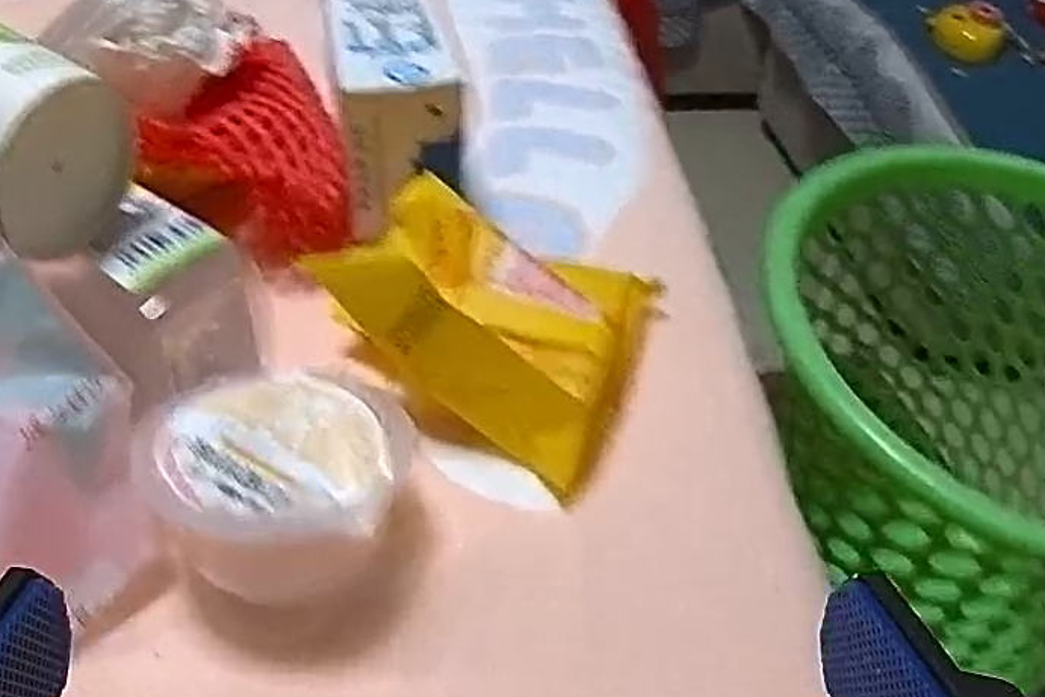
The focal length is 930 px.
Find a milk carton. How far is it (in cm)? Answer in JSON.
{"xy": [393, 79], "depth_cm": 29.7}
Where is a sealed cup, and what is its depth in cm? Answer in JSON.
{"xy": [279, 472], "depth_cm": 21.5}
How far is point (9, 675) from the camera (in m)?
0.09
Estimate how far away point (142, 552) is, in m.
0.22
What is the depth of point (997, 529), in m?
0.26
